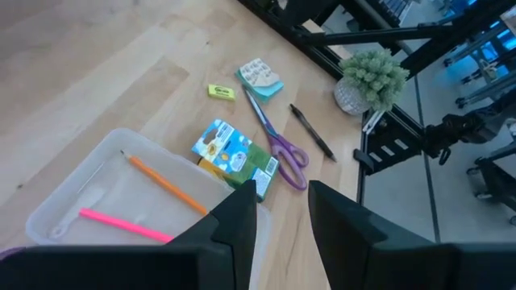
Prompt: With the wrist camera held in place, toward which side should the pink pencil near <86, 213> be moved to centre it horizontally in the image?
Response: Right

Prompt: Horizontally, relative to the orange pencil near <135, 161>, is the yellow eraser left or right in the picture?
Response: Right

Prompt: Which is it for the yellow eraser to reach the pink pencil near <86, 213>: farther from the camera, or closer to it?
Response: Closer

